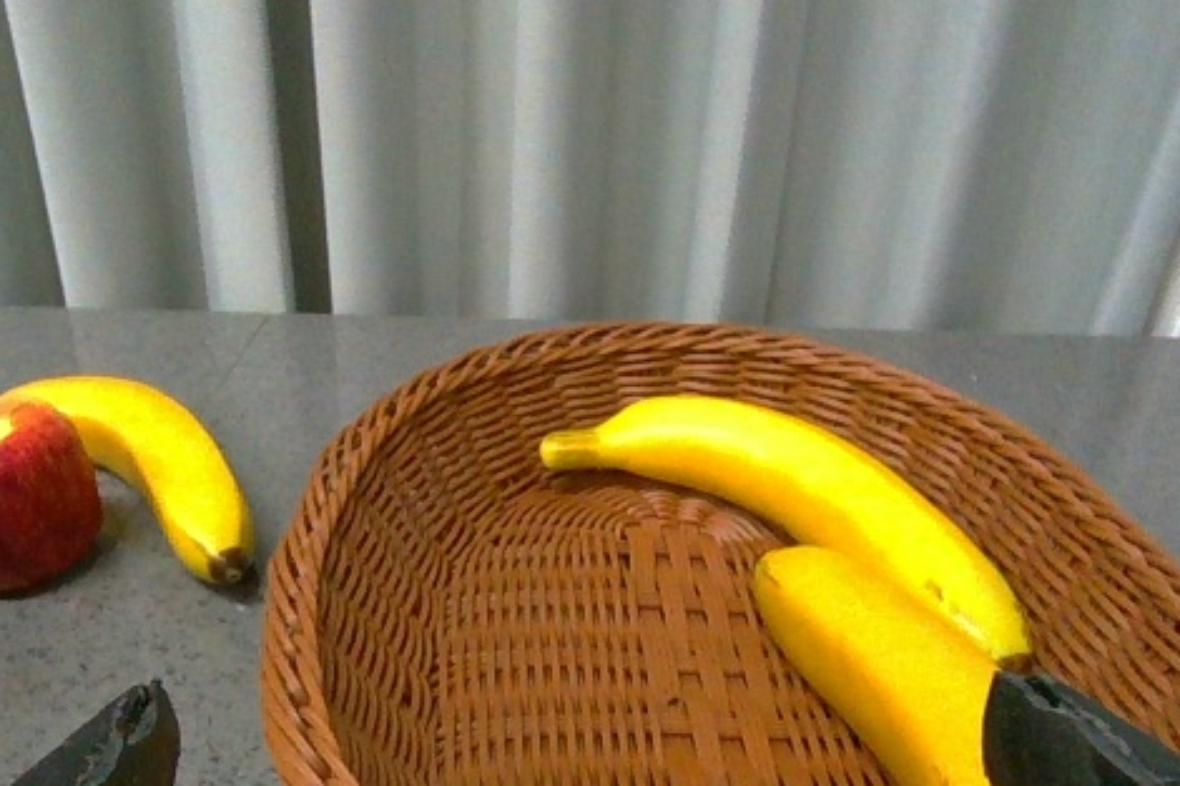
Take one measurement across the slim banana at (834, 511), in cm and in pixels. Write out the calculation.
Actual size ≈ 15.8 cm
Edge pixels: (613, 416), (1008, 586)
Size in the image = √((1008 − 613)² + (586 − 416)²) = 430 px
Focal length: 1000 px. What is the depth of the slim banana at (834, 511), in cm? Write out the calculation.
Depth = focal length × actual size ÷ size in the image = 1000 × 15.8 ÷ 430 = 36.7 cm
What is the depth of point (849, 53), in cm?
57.8
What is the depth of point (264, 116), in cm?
57.7
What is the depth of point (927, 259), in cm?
61.2
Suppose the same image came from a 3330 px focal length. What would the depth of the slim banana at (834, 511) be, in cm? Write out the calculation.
Depth = focal length × actual size ÷ size in the image = 3330 × 15.8 ÷ 430 = 122.4 cm
